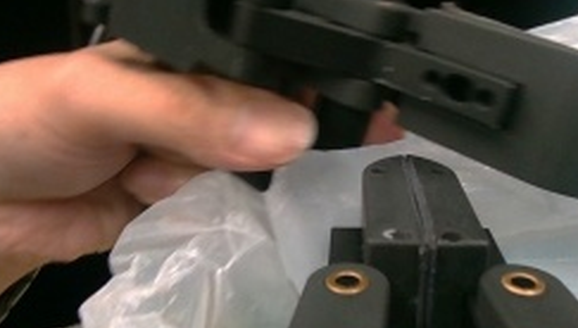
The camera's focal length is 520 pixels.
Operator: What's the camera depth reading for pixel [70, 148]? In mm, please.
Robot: 169 millimeters
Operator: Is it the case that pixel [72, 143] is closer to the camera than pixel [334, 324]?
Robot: no
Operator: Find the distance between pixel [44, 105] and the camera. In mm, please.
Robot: 164 millimeters
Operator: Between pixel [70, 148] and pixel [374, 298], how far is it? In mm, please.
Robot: 128 millimeters
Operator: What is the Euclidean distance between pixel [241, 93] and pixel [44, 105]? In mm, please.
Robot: 61 millimeters
